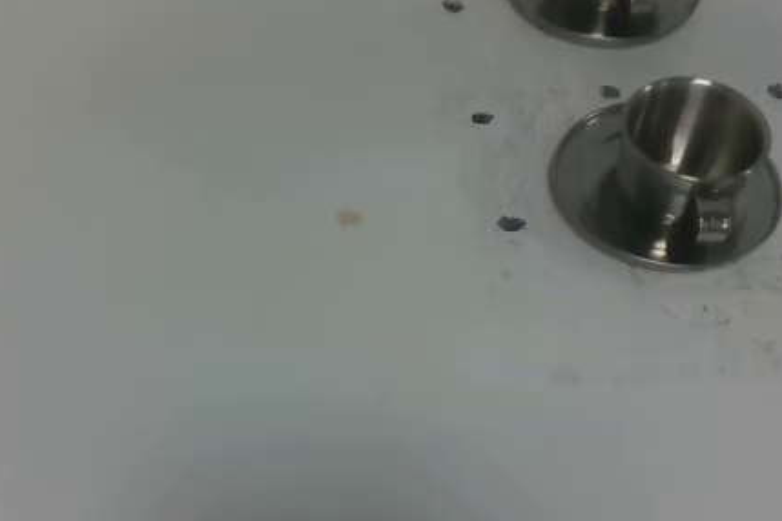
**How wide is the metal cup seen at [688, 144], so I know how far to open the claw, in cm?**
5.2 cm.

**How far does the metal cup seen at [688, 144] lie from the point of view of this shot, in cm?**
46.3 cm.

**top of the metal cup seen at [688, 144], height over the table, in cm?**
4.1 cm.

